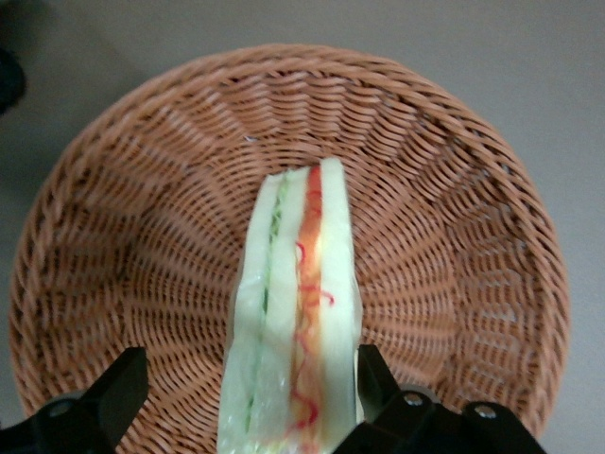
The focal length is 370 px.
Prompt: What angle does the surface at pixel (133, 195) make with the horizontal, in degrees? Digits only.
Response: 57

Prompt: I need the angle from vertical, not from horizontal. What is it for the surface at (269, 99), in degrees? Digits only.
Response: 26

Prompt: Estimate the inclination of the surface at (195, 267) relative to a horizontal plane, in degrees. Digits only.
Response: 5

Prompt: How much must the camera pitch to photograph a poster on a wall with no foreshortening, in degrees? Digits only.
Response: 86

